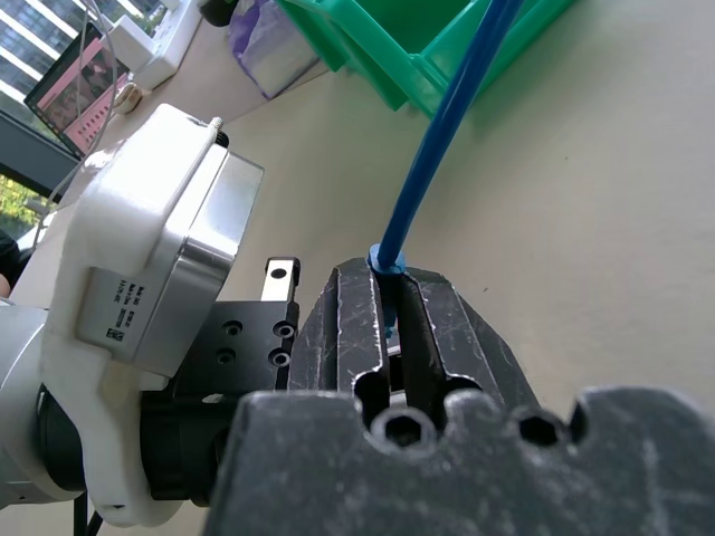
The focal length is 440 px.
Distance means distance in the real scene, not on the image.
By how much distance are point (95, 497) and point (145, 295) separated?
0.061 m

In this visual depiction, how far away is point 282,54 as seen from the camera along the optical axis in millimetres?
330

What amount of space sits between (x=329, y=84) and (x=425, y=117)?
0.111 m

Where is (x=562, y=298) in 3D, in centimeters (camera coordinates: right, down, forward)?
(7.2, 1.0, 14.8)

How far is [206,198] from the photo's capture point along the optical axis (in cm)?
9.6

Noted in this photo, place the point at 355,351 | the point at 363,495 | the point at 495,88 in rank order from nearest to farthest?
the point at 363,495 < the point at 355,351 < the point at 495,88

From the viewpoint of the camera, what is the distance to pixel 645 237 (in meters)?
0.140

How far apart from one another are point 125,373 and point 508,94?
19.5 cm

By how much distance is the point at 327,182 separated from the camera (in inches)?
10.21

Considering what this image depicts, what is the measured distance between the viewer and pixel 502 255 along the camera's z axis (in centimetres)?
16.9

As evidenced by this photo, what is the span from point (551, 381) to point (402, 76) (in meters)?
0.131

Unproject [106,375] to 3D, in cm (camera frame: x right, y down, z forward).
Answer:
(-5.3, 2.3, 9.6)

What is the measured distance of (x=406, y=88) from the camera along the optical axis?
186 millimetres

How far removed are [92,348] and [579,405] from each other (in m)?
0.092

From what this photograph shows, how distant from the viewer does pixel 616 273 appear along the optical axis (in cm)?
14.1

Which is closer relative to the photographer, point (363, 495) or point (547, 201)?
point (363, 495)

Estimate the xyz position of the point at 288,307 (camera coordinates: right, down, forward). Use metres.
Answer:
(-0.019, 0.012, 0.140)

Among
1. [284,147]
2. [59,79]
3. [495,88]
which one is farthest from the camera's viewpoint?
[59,79]

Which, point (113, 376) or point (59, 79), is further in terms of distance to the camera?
point (59, 79)

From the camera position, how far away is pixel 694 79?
0.153 metres

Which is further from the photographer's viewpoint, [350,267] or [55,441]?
[55,441]

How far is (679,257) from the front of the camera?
0.131 m

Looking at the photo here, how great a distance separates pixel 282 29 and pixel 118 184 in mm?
278
